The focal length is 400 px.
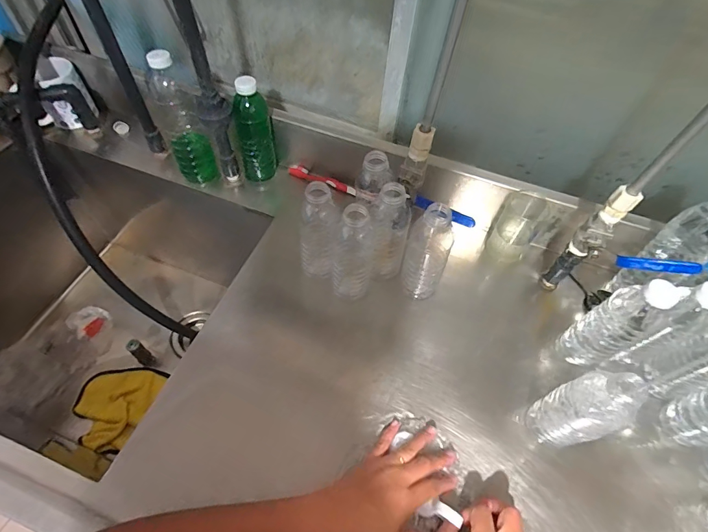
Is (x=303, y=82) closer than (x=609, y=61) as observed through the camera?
No

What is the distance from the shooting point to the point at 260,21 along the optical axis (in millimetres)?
679

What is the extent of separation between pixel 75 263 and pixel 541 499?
1.131 meters

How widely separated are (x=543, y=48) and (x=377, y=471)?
63.1 cm

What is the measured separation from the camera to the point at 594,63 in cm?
58.5

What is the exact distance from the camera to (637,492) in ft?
1.529

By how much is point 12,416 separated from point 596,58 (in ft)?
4.076

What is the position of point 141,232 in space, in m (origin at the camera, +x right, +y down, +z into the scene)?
(-0.586, -0.092, 1.088)

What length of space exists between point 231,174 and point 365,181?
28.9 centimetres

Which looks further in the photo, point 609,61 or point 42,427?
point 42,427

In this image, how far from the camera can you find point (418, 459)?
459 millimetres

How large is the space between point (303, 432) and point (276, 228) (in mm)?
330

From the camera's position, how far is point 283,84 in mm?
771

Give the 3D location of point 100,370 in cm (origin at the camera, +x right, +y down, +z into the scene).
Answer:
(-57.0, 23.6, 88.9)

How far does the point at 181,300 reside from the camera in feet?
3.177

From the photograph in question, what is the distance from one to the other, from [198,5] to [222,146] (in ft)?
0.908

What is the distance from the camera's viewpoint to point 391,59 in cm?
59.4

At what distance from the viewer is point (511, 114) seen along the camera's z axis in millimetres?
644

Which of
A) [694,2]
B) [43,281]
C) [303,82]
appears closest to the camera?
[694,2]

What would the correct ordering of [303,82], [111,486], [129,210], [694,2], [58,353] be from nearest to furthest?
[111,486]
[694,2]
[303,82]
[58,353]
[129,210]

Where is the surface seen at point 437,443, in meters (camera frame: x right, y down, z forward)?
(0.102, 0.216, 0.482)

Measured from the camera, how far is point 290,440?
1.621ft
